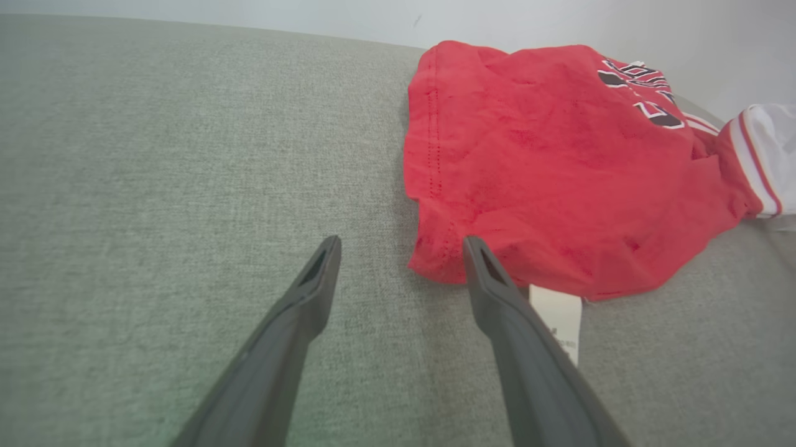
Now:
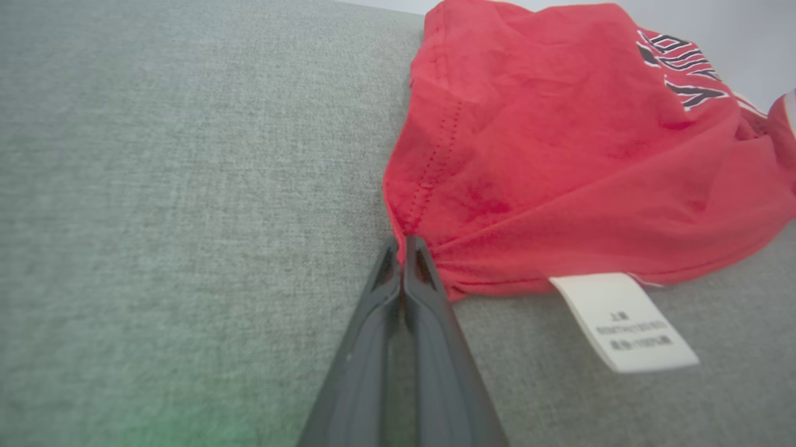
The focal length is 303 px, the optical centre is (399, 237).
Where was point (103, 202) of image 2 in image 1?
[184, 217]
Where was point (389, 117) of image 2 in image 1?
[386, 149]
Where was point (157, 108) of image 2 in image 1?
[214, 146]
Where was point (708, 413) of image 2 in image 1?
[625, 373]
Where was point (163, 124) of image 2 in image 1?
[220, 159]
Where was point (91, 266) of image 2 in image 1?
[181, 260]
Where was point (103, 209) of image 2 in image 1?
[185, 222]
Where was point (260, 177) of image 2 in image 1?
[291, 198]
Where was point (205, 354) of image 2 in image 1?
[260, 318]
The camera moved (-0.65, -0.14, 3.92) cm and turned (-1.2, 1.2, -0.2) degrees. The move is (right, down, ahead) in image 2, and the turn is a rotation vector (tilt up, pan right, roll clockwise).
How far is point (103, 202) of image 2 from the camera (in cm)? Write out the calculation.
Same point in image 1: (184, 217)
Lens distortion: too large to triangulate
Depth by eye ~ 8.6 cm
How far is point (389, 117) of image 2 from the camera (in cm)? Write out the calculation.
Same point in image 1: (386, 149)
Lens distortion: small
Corrected for the turn = (386, 149) rotated by (1.2, -1.2, 0.2) degrees = (380, 142)
Shift in y = 142 - 117 = 25 px
Pixels from centre = 142 - 237 = -95 px
Depth = (focal length * move down - pixels from centre * move ahead) / shift = (303 * (-0.14) - (-95) * 3.92) / 25 = (-42.42 - (-372.4)) / 25 = 329.98 / 25 = 13.2 cm
